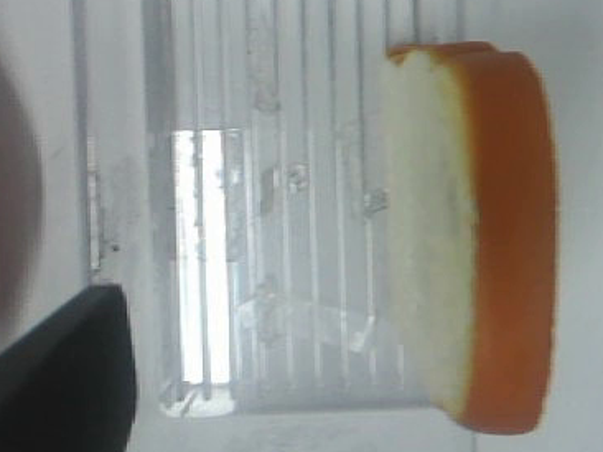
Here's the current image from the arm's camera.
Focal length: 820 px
> In the left-right direction, how far is the bread near (467, 117) from the fingers, in centimetres?
2.4 centimetres right.
> What distance along the pointing axis separates the jaws from the bread near (467, 117), in centimetres?
Approximately 8.7 centimetres.
